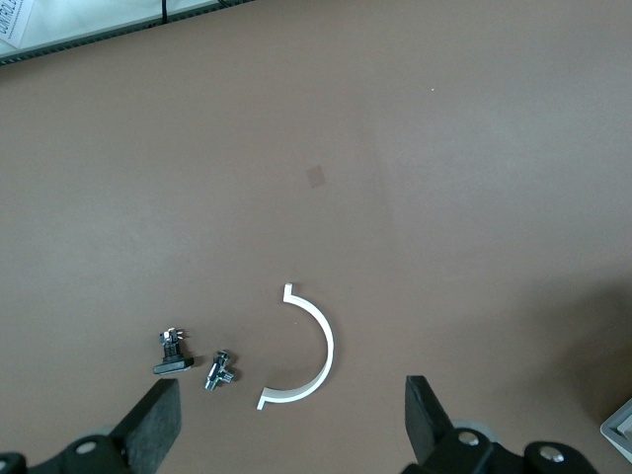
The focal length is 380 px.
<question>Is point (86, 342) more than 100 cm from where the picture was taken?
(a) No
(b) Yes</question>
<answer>(a) No</answer>
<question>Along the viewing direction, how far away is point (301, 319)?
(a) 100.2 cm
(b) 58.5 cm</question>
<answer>(b) 58.5 cm</answer>
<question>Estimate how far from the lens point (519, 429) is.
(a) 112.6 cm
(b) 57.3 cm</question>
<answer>(b) 57.3 cm</answer>
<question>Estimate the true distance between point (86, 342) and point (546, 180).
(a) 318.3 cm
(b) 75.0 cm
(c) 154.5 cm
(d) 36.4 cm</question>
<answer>(b) 75.0 cm</answer>
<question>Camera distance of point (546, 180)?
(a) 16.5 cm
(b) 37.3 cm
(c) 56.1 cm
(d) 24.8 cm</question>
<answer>(c) 56.1 cm</answer>
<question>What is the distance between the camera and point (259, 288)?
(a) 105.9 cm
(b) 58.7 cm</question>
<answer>(b) 58.7 cm</answer>
